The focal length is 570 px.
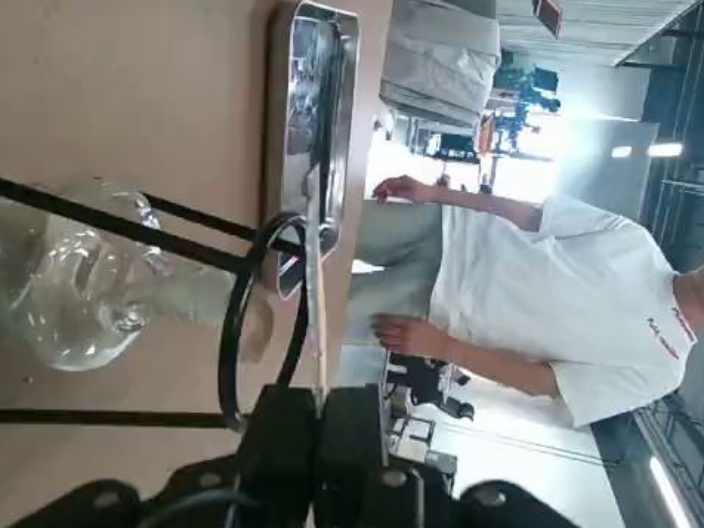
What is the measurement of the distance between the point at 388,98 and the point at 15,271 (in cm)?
159.1

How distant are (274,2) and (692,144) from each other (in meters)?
5.888

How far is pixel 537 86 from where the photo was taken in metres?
5.611

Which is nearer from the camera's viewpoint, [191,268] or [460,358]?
[191,268]

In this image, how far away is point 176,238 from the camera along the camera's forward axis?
0.179m

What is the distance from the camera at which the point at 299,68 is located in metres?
0.523

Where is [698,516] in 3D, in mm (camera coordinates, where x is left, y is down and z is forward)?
(-2663, 1940, 4426)

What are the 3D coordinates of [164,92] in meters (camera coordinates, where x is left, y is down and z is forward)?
(0.109, -0.100, 0.328)

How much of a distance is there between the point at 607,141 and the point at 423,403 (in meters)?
3.124

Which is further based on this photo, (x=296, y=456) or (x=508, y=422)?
(x=508, y=422)

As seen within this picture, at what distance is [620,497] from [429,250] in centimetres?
504.6

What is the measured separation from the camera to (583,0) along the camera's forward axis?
450.3cm

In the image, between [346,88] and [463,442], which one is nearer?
[346,88]

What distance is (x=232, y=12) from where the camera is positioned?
0.387 m

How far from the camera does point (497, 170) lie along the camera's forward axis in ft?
19.105

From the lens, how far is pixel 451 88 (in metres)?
1.668

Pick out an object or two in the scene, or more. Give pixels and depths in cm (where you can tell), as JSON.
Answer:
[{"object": "black stand", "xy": [234, 332], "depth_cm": 17.4}, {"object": "person", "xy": [533, 296], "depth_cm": 116.8}, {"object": "glass burner", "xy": [52, 281]}]

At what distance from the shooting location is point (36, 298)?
0.209 meters
